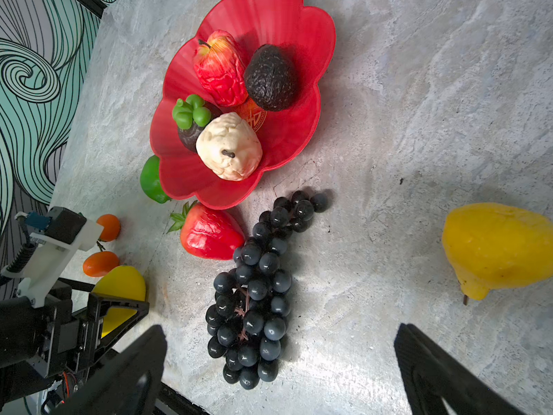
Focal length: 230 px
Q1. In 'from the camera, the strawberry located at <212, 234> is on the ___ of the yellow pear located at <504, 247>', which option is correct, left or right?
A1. left

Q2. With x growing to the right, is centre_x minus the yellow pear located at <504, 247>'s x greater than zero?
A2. no

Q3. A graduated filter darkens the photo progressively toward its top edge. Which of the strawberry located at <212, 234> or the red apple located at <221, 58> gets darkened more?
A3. the red apple

